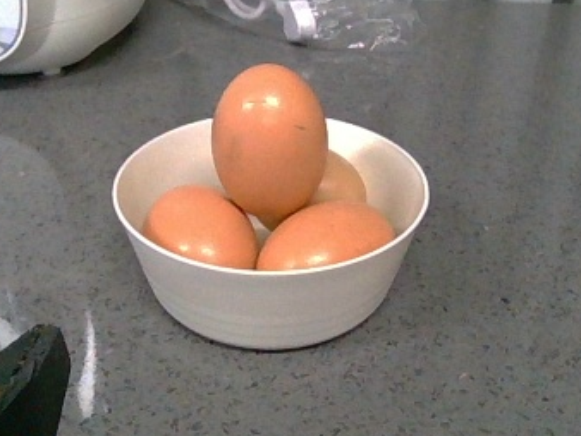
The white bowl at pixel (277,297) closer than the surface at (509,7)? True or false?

true

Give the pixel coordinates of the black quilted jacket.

not found

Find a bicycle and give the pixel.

bicycle not found

